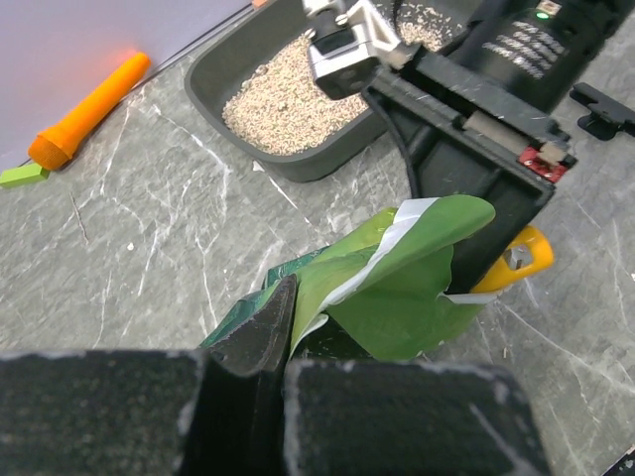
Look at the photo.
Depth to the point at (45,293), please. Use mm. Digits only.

459

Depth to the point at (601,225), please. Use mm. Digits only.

337

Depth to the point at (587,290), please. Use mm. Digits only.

315

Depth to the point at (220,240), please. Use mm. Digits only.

432

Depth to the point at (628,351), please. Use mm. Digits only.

289

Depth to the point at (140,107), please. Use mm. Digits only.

585

